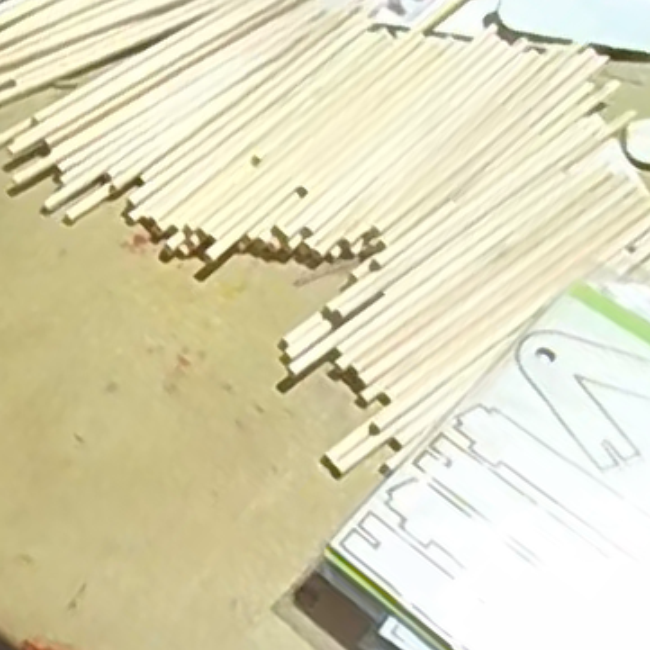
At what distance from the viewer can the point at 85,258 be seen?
41.8 centimetres

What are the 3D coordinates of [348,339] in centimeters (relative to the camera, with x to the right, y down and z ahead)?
(0.8, 0.5, 39.4)

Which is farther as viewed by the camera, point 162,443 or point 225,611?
point 162,443

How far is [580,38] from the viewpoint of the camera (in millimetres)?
488

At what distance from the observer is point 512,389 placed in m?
0.358

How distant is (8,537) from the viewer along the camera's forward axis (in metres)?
0.349

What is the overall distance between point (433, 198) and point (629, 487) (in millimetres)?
145

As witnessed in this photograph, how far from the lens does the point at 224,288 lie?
415 mm

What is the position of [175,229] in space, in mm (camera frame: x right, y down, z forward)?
(-60, -39, 421)

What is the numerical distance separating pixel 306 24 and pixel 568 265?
0.543ft

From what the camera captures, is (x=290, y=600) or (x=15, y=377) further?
(x=15, y=377)

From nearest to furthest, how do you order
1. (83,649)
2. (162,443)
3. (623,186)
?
(83,649), (162,443), (623,186)

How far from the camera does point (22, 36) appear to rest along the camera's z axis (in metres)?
0.478

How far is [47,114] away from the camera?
0.453 meters

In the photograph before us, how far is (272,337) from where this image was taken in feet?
1.318

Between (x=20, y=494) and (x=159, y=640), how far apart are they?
0.232ft

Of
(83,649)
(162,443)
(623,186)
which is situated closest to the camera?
(83,649)

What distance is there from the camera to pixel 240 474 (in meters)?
0.370

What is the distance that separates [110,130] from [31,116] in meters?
0.039

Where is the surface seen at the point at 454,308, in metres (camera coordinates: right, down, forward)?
(0.048, -0.006, 0.405)

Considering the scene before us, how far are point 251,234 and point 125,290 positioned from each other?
55 millimetres

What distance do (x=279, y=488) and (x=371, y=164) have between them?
0.147m

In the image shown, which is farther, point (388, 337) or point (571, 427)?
point (388, 337)
